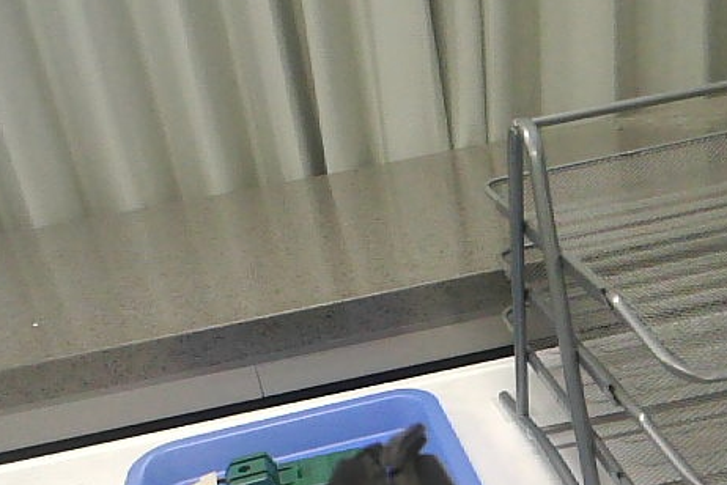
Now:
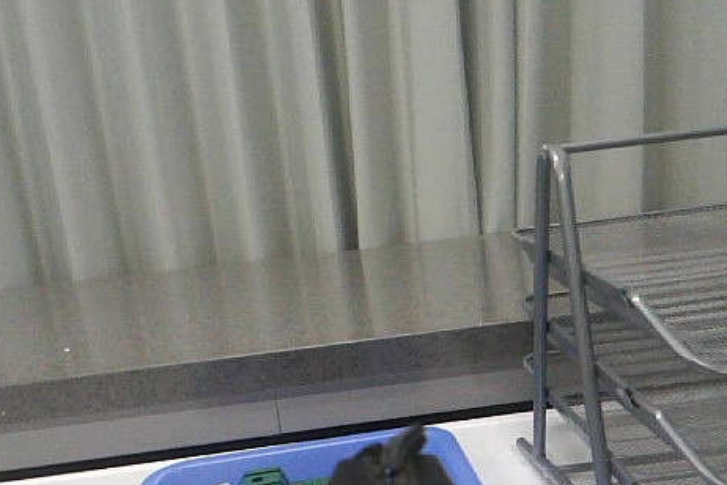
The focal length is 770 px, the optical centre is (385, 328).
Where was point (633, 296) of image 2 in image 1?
[613, 297]
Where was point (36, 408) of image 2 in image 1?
[12, 394]
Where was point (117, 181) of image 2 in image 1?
[65, 118]
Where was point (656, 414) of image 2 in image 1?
[640, 416]
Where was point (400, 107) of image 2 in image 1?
[359, 18]
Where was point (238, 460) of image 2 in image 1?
[223, 439]
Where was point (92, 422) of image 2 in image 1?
[70, 402]
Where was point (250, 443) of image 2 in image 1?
[234, 408]
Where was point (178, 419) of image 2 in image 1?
[158, 392]
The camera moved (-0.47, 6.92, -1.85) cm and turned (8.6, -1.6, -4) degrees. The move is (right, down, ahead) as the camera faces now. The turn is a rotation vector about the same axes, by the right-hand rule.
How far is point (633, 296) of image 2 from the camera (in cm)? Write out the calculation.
Same point in image 1: (613, 297)
Lens distortion: small
With the camera's turn undone = (613, 297) rotated by (-8.6, 1.6, 4) degrees = (636, 430)
Disparity in y = 430 - 296 = 134 px
Pixels from centre = 430 - 328 = 102 px
Depth = (focal length · move down - pixels from centre · move ahead) / disparity = (770 · 6.92 - 102 · (-1.85)) / 134 = (5328.4 - (-188.7)) / 134 = 5517.1 / 134 = 41.2 cm
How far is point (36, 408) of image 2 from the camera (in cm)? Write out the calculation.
Same point in image 1: (12, 394)
Lens distortion: small
With the camera's turn undone = (12, 394) rotated by (-8.6, 1.6, 4) degrees = (23, 485)
Disparity in y = 485 - 408 = 77 px
Pixels from centre = 485 - 328 = 157 px
Depth = (focal length · move down - pixels from centre · move ahead) / disparity = (770 · 6.92 - 157 · (-1.85)) / 77 = (5328.4 - (-290.45)) / 77 = 5618.85 / 77 = 73.0 cm
